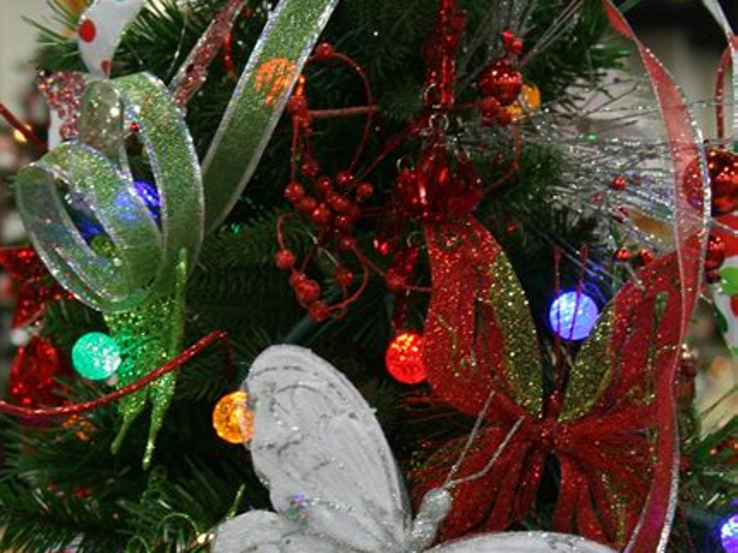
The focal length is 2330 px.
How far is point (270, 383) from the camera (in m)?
0.82
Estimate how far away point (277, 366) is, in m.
0.82
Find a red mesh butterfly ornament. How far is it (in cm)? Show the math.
Position in the image: (520, 401)
Endpoints: (459, 225), (623, 545)
Apparent size = sqrt((623 - 459)**2 + (545 - 225)**2) = 360 px
Real size ~ 13.4 cm
Distance from the camera = focal length * real size / apparent size = 2330 * 13.4 / 360 = 86.7 cm
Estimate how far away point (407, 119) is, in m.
0.89
